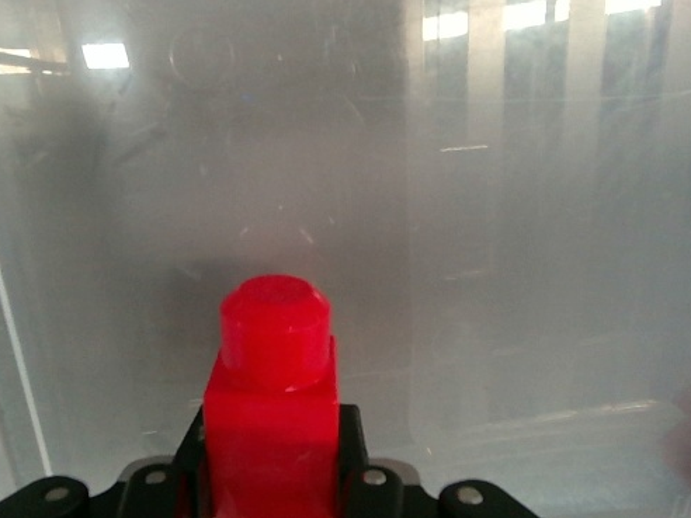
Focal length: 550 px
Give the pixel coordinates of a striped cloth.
I can't tell, because I don't see any striped cloth.
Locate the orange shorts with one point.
I can't find the orange shorts in this picture.
At which pixel can you see a red block, and how far away, in cm?
(270, 421), 12 cm
